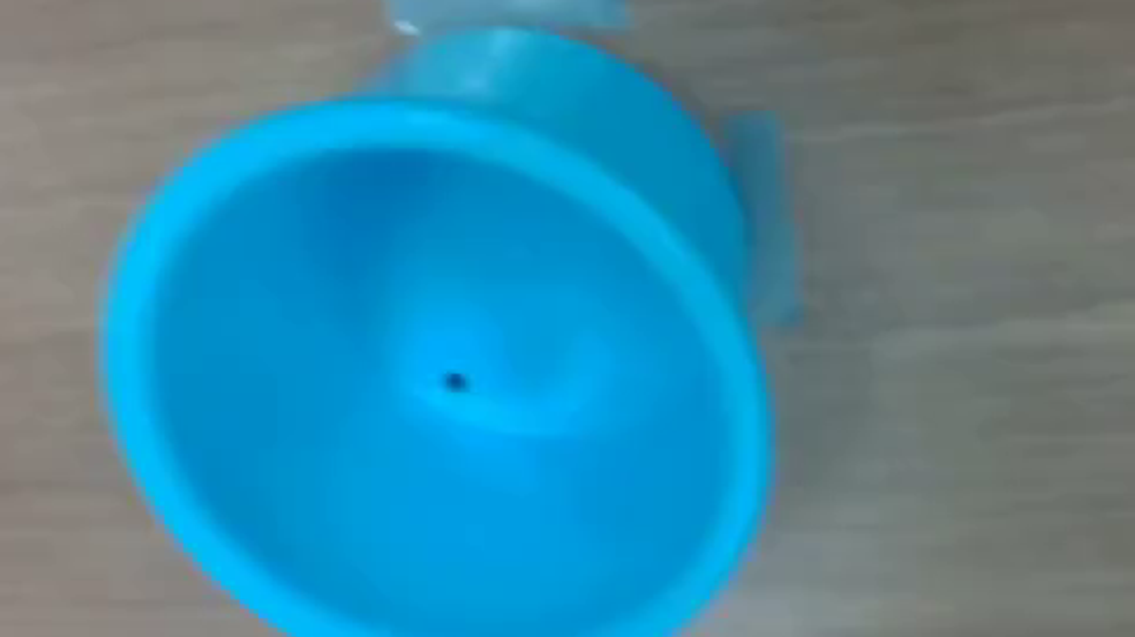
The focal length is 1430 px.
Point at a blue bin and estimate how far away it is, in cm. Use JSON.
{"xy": [438, 400], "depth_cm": 29.0}
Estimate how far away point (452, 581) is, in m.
0.252
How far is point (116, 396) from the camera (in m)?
0.220
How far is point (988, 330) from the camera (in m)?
0.277
